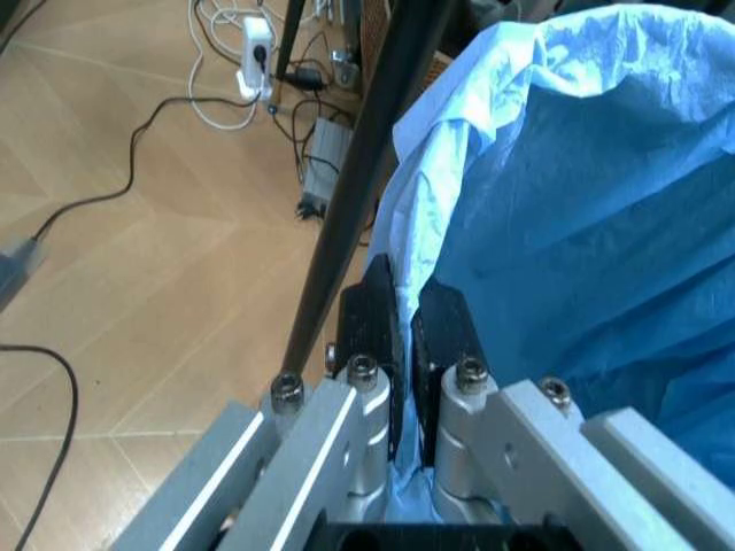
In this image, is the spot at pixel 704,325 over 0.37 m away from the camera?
no
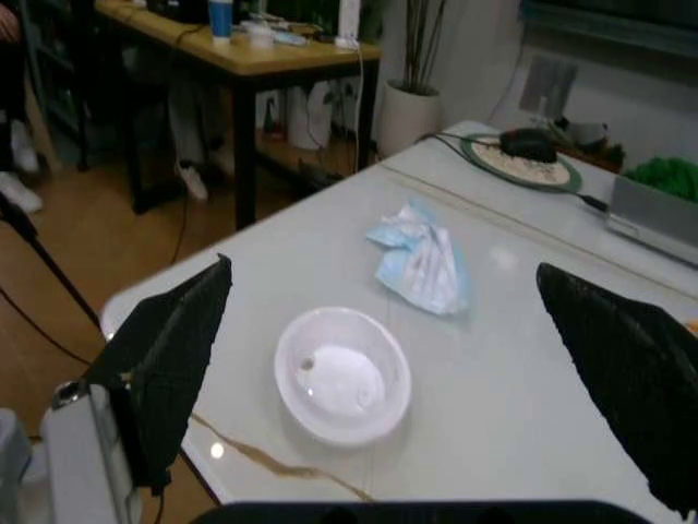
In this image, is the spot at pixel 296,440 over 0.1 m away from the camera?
yes
